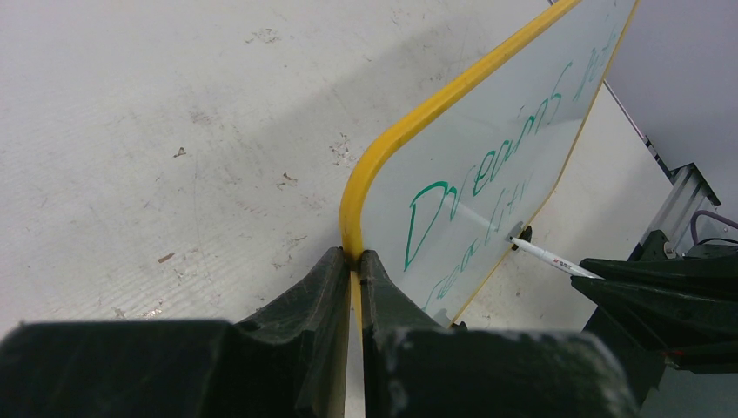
**Give me the range from the camera to the whiteboard located at (522, 131). Reply in plain English.**
The range from the camera to the whiteboard located at (522, 131) is 244 mm.

**Camera distance of the point at (492, 160)? Reply in plain English.**
The camera sees the point at (492, 160) at a depth of 224 mm.

**Please verify whether the lens is less than 400 mm from the point at (440, 246). Return a boolean.**
True

**Which is farther out, the point at (647, 341) or the point at (477, 124)? Reply in plain English.**
Comparing the point at (477, 124) and the point at (647, 341), the more distant object is the point at (647, 341).

